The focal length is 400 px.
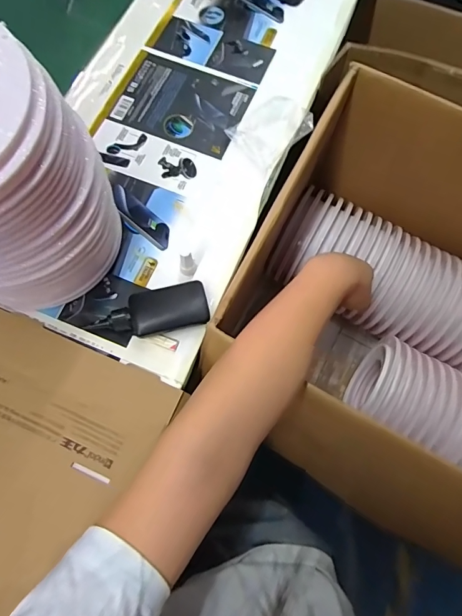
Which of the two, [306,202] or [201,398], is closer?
[201,398]

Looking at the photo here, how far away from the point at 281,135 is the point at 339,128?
0.495 feet

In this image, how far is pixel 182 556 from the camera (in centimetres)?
30.8

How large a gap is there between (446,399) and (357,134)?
0.453 meters

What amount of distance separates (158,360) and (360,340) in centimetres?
52.0

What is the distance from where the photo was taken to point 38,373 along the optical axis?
0.453 metres

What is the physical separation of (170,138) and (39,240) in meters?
0.304

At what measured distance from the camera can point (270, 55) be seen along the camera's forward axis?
62.8cm

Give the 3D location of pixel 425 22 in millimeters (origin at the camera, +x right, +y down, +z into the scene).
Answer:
(438, -642, 894)

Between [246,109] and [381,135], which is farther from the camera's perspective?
[381,135]

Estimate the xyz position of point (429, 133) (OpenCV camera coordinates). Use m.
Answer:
(0.319, -0.281, 0.639)

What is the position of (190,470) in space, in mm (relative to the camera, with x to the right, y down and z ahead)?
(-32, 131, 320)

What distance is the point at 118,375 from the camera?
46.1cm

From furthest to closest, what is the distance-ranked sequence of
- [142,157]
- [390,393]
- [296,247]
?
[296,247] > [390,393] > [142,157]

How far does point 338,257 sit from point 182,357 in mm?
212

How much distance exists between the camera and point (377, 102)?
623mm

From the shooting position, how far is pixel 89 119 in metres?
0.576

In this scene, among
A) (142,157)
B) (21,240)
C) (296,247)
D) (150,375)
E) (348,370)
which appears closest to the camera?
(21,240)

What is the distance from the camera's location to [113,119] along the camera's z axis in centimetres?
57.8

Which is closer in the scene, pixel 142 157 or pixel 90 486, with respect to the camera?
pixel 90 486

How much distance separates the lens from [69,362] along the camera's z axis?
0.457 metres

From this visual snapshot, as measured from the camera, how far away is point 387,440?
0.455 metres

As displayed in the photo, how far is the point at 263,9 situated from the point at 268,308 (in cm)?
56.1
